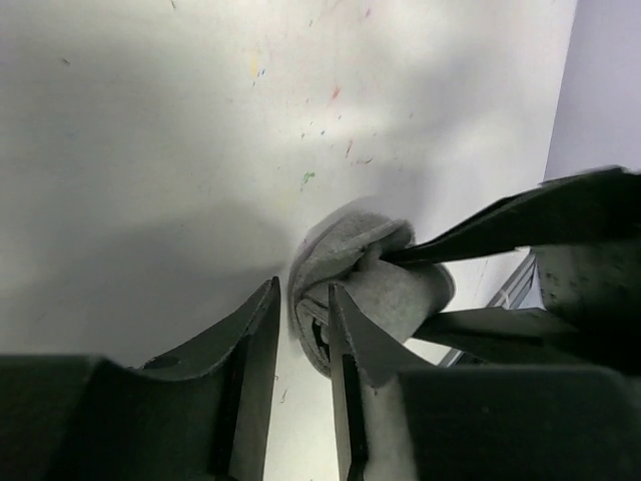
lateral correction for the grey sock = right
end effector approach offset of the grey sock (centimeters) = 1.3
